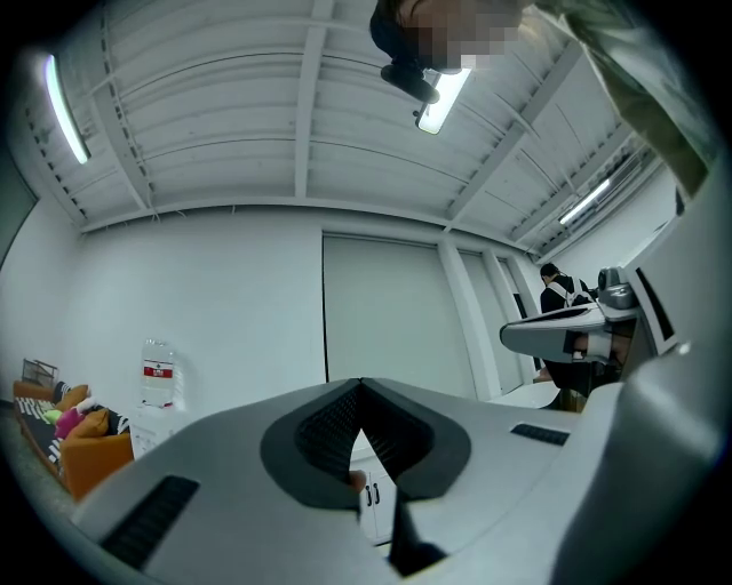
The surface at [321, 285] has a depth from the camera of 1.42 m.
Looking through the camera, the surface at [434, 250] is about 2.24 m away.
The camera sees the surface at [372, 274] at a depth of 1.76 m.
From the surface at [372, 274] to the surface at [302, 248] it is 0.73 m.
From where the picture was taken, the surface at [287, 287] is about 1.31 m away.
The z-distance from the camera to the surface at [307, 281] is 1.39 m.
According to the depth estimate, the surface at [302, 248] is 1.51 m from the camera.
